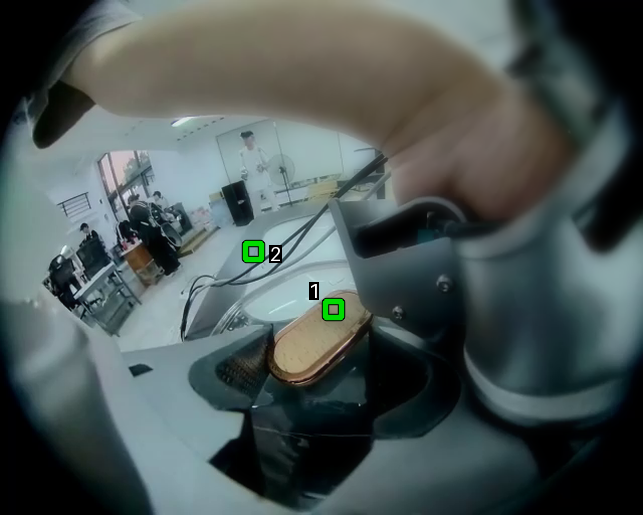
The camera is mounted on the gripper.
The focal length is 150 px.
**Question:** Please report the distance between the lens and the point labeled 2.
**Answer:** ~1.3 feet

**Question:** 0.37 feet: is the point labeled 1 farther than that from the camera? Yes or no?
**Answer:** no

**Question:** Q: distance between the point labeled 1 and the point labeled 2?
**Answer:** ~1.2 feet

